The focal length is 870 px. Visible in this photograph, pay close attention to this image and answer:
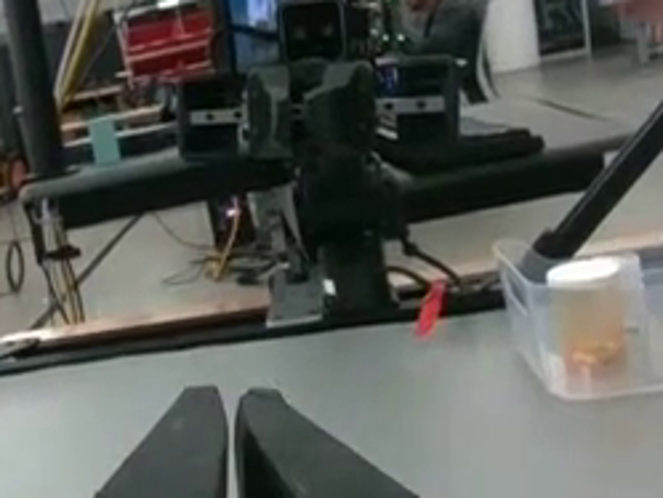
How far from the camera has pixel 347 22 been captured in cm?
54.9

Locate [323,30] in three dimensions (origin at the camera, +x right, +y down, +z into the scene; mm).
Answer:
(-8, -136, 550)

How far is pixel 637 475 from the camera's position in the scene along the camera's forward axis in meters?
0.41

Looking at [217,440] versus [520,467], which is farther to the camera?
[520,467]

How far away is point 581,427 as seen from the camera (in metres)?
0.46

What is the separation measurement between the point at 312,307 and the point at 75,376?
17.8 centimetres

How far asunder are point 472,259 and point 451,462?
25.1 centimetres

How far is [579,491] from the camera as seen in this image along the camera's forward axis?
409 mm

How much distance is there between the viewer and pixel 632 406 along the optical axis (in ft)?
1.53

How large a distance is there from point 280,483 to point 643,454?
15.10 inches

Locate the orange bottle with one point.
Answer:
[589, 315]

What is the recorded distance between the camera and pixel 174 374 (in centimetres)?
57.2

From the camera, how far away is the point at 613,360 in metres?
0.50

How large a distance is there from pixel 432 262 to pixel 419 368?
158mm

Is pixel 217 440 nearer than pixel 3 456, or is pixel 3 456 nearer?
pixel 217 440

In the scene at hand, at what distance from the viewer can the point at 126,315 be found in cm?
67.0

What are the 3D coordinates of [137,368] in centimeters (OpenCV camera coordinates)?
(-13.6, 8.4, 58.9)
